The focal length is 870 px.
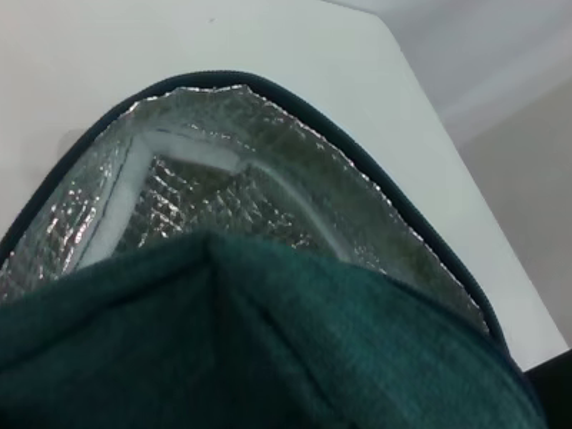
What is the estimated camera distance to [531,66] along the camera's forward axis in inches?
51.33

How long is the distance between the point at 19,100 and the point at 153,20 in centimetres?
15.5

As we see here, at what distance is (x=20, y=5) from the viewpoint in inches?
17.39

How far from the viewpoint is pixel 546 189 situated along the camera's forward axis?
61.33 inches

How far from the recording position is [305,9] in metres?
0.742

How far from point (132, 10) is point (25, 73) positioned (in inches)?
4.87

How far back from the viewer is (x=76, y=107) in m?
0.436

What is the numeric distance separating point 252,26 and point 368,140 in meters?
0.140

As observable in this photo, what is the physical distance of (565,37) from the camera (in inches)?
48.77

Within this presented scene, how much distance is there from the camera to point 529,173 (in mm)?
1567

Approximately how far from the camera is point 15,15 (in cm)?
43.5

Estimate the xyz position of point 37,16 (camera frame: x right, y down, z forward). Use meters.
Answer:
(-0.128, -0.103, 0.449)

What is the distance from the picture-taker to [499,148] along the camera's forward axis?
62.29 inches

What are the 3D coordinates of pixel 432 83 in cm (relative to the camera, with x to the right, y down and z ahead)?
(19.2, -17.2, 115.3)

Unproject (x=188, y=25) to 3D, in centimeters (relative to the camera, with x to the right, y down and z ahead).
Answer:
(-6.4, -12.4, 57.0)
